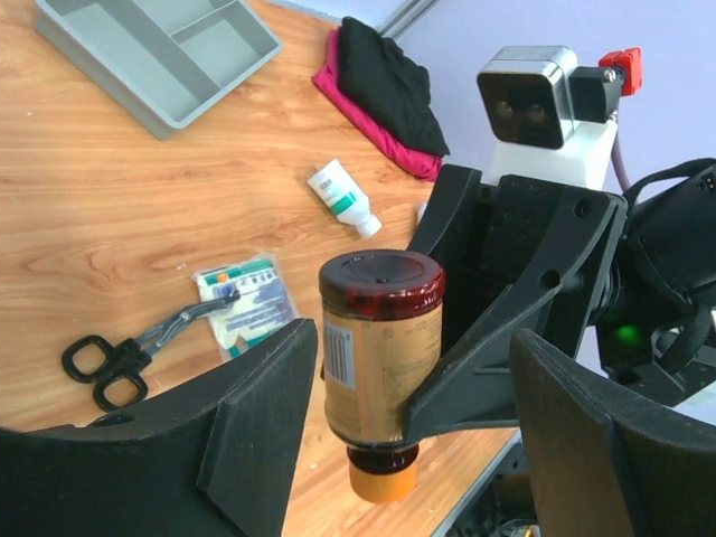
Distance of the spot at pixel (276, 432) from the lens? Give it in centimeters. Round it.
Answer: 11 cm.
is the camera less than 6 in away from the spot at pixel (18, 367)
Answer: No.
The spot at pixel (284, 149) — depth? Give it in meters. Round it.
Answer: 0.60 m.
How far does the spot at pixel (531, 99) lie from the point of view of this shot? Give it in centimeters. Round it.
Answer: 21 cm.
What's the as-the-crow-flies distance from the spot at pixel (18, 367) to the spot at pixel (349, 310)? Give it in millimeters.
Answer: 291 mm.
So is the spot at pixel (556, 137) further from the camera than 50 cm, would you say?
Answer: No.
